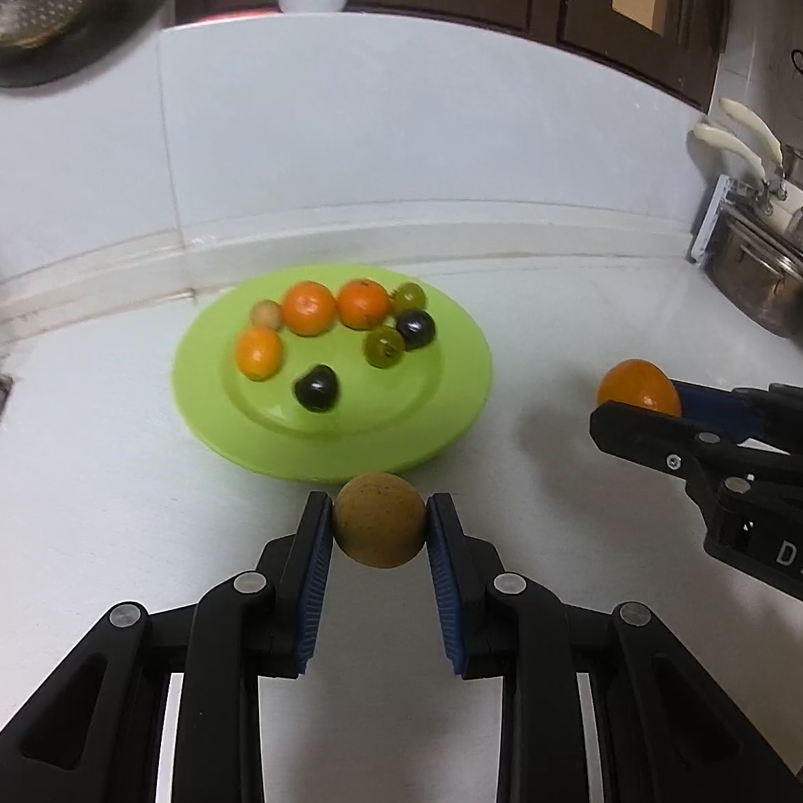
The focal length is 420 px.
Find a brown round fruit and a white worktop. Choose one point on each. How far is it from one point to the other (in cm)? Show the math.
Brown round fruit: pixel (379, 521), depth ≈ 10.3 cm
White worktop: pixel (96, 482), depth ≈ 21.7 cm
Gap across the image ≈ 17.7 cm
Depth gap = 21.7 - 10.3 = 11.4 cm
Total distance = √(gap across the image² + depth gap²) = √(17.7² + 11.4²) = 21.1 cm
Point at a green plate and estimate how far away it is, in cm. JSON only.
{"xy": [453, 427], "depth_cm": 24.1}
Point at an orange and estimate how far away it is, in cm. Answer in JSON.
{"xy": [639, 384], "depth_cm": 13.2}
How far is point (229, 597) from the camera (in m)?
0.07
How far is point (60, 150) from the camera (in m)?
0.23
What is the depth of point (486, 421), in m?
0.27
